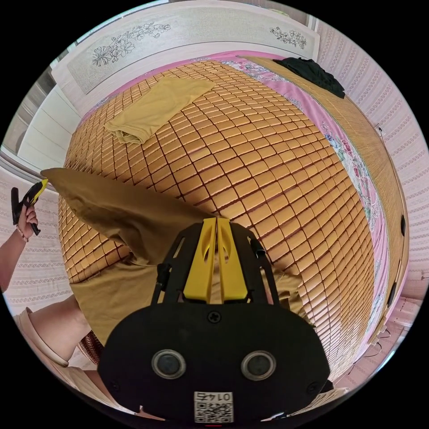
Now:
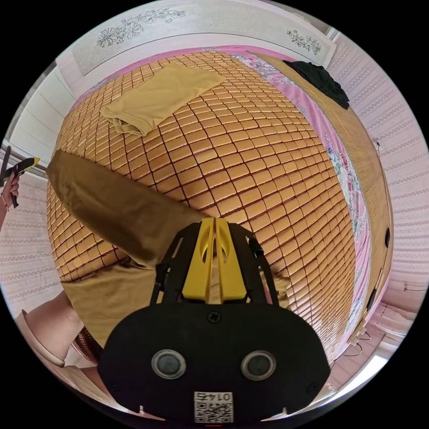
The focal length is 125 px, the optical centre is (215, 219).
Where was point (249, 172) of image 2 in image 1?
[244, 165]
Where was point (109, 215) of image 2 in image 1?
[113, 217]
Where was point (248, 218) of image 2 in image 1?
[246, 210]
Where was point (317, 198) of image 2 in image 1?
[323, 186]
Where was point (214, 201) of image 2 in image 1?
[209, 195]
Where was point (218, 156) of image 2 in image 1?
[211, 153]
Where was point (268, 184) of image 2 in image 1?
[265, 174]
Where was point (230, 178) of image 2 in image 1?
[224, 172]
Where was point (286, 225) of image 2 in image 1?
[290, 216]
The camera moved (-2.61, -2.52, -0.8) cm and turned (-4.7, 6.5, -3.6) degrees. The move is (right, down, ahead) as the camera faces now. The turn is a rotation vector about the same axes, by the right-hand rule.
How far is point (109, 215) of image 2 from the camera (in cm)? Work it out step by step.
In image 1: (113, 217)
Lens distortion: too large to triangulate
Depth ≈ 17.8 cm
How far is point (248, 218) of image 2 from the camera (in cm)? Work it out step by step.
In image 1: (246, 210)
Lens distortion: small
Corrected for the turn = (246, 210) rotated by (4.7, -6.5, 3.6) degrees = (232, 201)
Disparity in y = 201 - 218 = -17 px
Pixels from centre = 201 - 219 = -18 px
Depth = (focal length * move down - pixels from centre * move ahead) / disparity = (125 * (-2.52) - (-18) * (-0.8)) / (-17) = (-315 - 14.4) / (-17) = -329.4 / (-17) = 19.4 cm
